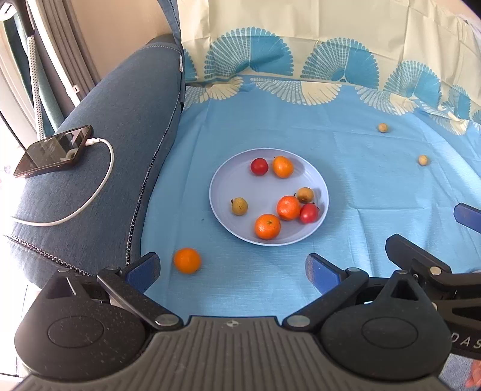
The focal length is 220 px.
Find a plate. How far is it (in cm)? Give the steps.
Pixel: (234, 180)
Endpoints: (209, 197), (328, 197)
Apparent size = 328 - 209 = 119 px
Actual size ~ 19.4 cm
Depth = focal length * actual size / apparent size = 220 * 19.4 / 119 = 35.9 cm
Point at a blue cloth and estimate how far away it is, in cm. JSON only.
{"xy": [381, 193], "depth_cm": 36.5}
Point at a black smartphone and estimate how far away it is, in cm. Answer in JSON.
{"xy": [57, 152], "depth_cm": 23.8}
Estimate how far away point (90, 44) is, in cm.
62.1
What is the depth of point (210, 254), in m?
0.323
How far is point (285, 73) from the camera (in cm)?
57.0
